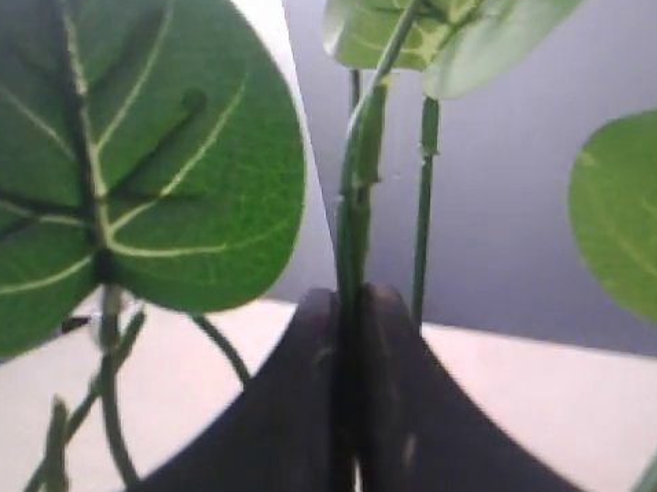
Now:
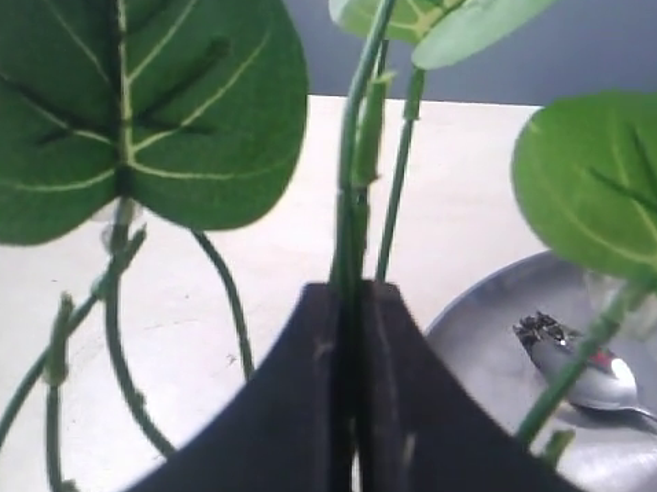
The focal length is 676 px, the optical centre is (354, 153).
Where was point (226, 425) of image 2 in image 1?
on the gripper
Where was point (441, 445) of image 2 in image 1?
on the gripper
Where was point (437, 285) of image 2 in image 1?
out of view
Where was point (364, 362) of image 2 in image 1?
on the gripper
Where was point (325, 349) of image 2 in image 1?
on the gripper
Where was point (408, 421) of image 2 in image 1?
on the gripper
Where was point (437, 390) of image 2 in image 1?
on the gripper
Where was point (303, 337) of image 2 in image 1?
on the gripper
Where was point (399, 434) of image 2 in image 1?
on the gripper
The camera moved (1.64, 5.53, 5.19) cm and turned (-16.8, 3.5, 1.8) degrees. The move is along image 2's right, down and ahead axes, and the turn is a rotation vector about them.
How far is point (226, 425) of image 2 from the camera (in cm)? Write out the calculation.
Same point in image 1: it moves with the camera, so can't triangulate
Estimated depth: about 7.5 cm
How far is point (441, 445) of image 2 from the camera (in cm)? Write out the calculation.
Same point in image 1: it moves with the camera, so can't triangulate
Estimated depth: about 7.0 cm
